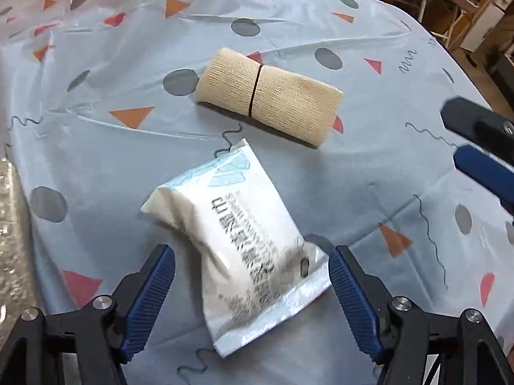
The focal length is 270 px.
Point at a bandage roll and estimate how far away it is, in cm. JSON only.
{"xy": [268, 96], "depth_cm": 19.2}
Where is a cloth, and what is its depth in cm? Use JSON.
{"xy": [341, 177], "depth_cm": 20.3}
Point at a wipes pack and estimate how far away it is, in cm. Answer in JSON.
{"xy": [238, 256], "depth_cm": 13.7}
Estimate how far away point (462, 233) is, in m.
0.20
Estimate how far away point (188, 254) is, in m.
0.16
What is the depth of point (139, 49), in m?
0.22
